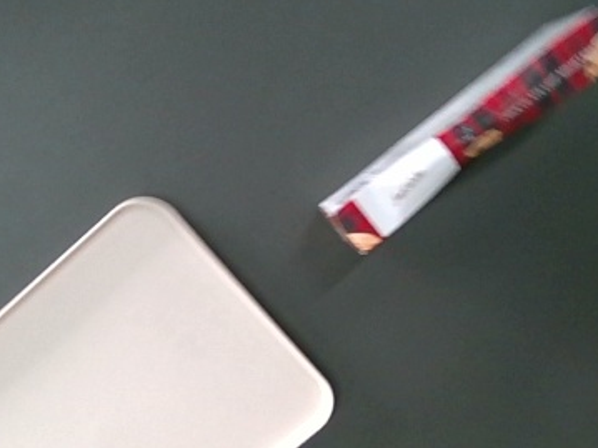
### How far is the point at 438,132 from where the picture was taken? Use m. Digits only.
0.506

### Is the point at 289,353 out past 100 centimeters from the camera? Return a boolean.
false

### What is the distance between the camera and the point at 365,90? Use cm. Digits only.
54.2

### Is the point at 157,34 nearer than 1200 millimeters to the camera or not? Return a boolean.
true

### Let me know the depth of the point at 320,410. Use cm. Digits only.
56.3

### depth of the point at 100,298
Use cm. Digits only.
53.1

